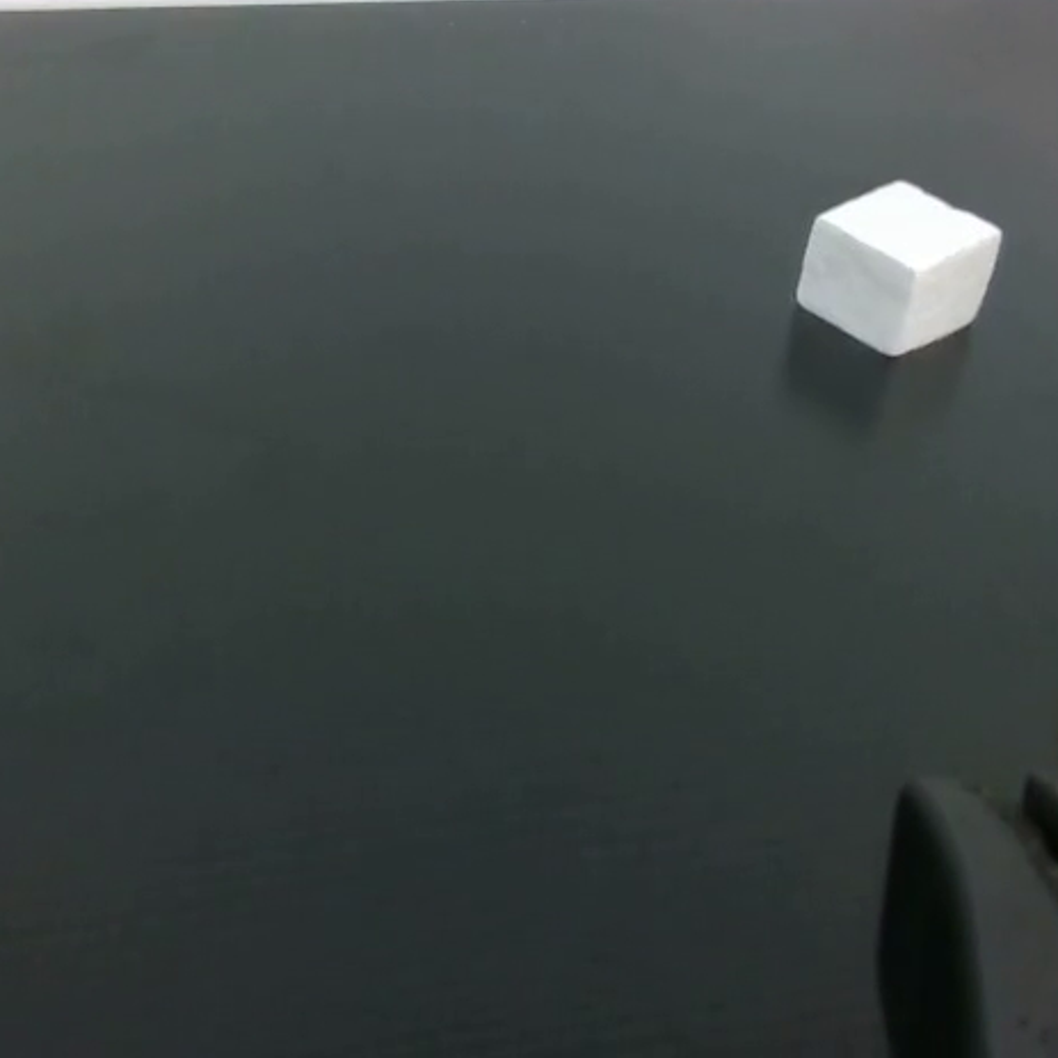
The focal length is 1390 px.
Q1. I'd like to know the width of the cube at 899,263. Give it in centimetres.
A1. 5

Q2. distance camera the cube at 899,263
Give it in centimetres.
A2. 34

